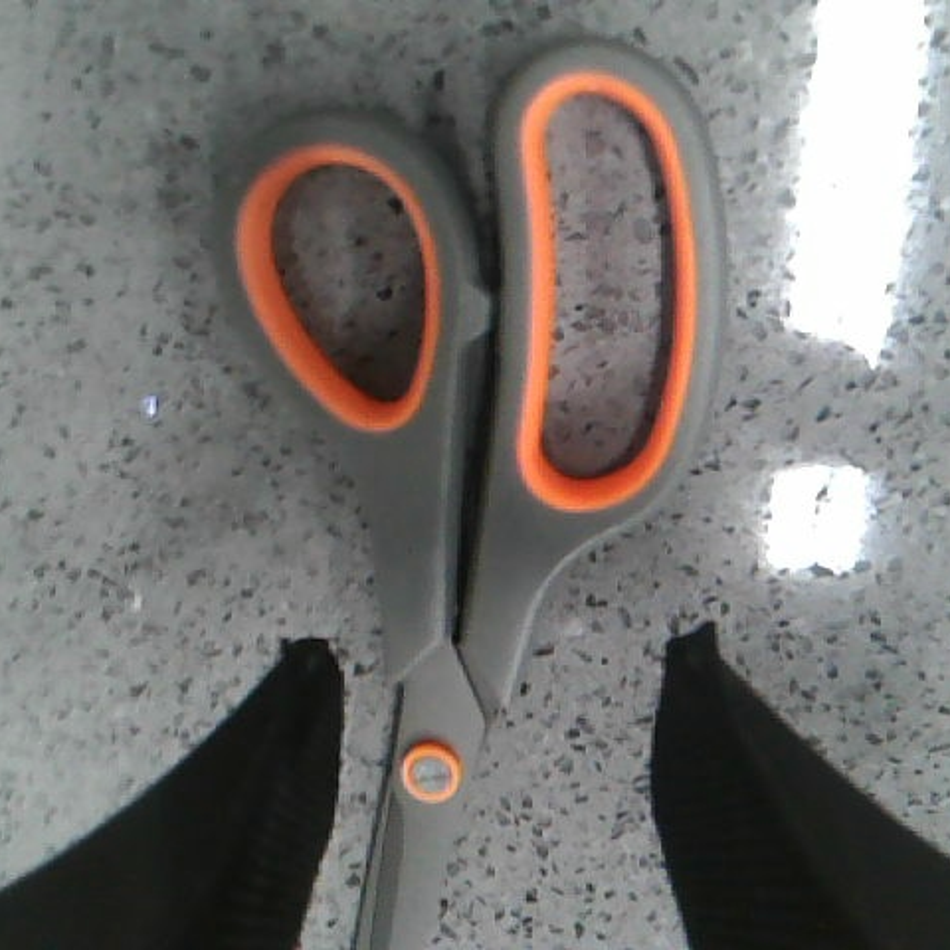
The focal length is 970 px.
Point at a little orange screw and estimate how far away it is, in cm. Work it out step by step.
Position in the image: (432, 774)
Edges: (409, 750), (454, 794)
Size in pixels = sqrt((454 - 409)^2 + (794 - 750)^2) = 63 px
Actual size ≈ 1.1 cm
Depth = focal length * actual size / size in pixels = 970 * 1.1 / 63 = 16.9 cm
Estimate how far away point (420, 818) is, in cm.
18.4
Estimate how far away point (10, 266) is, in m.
0.164
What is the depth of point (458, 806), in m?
0.183
